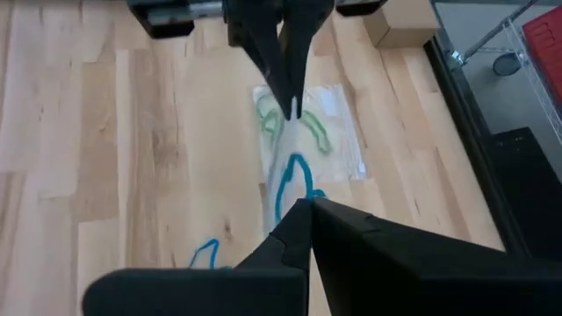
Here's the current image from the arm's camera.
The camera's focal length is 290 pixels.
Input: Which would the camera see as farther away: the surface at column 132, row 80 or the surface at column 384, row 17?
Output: the surface at column 384, row 17
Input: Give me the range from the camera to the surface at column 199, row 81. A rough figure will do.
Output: 0.43 m
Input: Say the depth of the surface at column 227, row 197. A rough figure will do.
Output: 0.38 m
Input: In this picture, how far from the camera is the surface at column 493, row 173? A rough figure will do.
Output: 0.46 m
